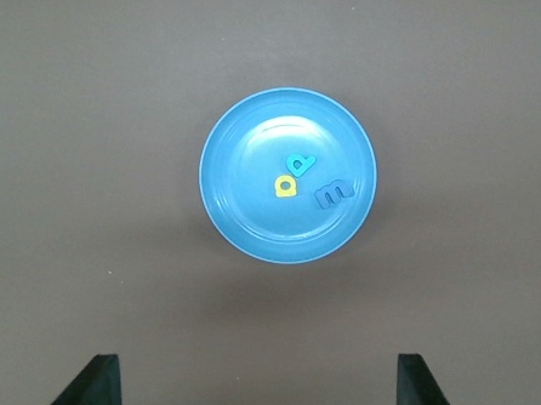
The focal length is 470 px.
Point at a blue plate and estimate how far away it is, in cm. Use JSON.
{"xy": [288, 163], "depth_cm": 53.8}
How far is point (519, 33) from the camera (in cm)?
53.6
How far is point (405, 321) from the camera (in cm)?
57.4
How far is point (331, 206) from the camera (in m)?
0.55
